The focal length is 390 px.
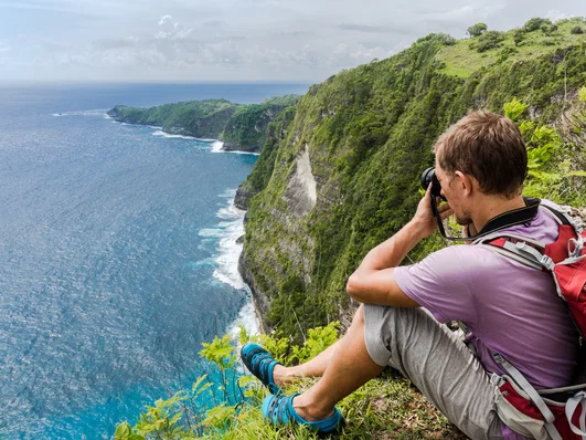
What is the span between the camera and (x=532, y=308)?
207 cm

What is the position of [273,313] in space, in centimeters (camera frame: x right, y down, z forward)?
(-215, 1015, 4268)

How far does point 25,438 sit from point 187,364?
13822 millimetres

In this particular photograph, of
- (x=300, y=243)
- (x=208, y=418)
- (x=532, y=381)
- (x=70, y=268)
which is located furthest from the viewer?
(x=70, y=268)

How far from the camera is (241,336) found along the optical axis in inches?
187

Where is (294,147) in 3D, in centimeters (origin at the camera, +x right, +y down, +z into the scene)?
(21, -1243, 6740)

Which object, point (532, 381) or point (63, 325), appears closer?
point (532, 381)

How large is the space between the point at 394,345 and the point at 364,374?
0.33 meters

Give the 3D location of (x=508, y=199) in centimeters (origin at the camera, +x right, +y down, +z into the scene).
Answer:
(130, -12, 232)

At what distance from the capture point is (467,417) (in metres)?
2.51

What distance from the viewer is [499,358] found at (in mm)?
2296

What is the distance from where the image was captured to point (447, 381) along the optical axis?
8.24 feet

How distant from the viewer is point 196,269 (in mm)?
58293

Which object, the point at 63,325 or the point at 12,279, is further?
the point at 12,279

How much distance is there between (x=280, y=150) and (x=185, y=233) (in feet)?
78.5

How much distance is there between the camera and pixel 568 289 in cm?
193

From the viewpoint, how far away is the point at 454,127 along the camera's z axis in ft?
7.94

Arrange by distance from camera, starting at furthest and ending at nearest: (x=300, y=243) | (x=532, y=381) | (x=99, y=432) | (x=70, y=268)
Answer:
(x=70, y=268)
(x=300, y=243)
(x=99, y=432)
(x=532, y=381)

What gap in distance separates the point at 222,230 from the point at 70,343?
105 feet

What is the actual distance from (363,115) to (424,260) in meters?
56.5

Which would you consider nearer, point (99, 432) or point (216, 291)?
point (99, 432)

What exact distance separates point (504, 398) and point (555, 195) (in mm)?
4265

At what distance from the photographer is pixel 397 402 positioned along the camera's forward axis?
3.55m
